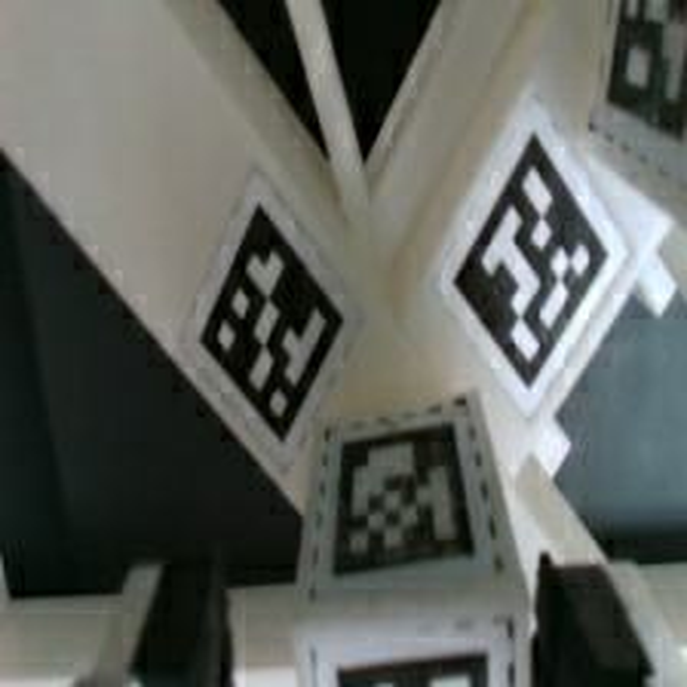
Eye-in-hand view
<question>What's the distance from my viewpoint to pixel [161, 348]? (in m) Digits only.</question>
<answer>0.201</answer>
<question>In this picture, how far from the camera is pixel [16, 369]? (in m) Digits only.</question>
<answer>0.205</answer>
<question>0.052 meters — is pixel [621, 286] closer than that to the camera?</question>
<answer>No.</answer>
